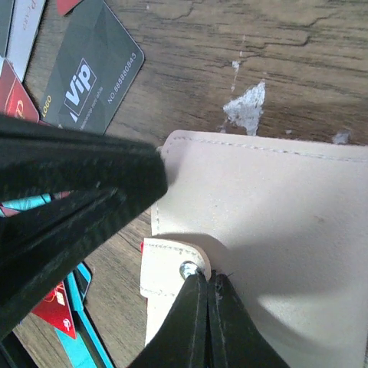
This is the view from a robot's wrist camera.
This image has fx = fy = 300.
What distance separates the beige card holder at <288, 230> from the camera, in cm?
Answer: About 7.9cm.
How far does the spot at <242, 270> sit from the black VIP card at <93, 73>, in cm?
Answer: About 11.5cm.
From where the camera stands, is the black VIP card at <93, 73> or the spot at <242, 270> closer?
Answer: The spot at <242, 270>.
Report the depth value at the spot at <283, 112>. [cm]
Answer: About 8.9cm.
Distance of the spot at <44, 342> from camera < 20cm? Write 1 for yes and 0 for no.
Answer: 0
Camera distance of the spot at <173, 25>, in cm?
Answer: About 11.1cm.
